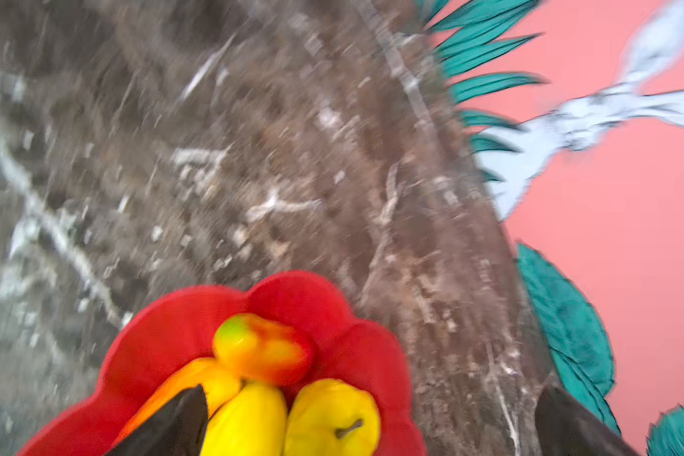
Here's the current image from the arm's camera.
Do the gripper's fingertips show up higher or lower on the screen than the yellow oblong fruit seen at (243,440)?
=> Higher
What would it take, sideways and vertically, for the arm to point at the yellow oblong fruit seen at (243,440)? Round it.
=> Left: 7 cm, then down: 9 cm
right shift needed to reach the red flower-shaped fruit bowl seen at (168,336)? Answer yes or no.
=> No
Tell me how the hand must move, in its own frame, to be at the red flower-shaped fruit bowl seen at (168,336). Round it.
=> Left: 12 cm, then down: 6 cm, then forward: 9 cm
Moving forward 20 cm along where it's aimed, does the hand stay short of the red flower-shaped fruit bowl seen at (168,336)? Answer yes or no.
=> No
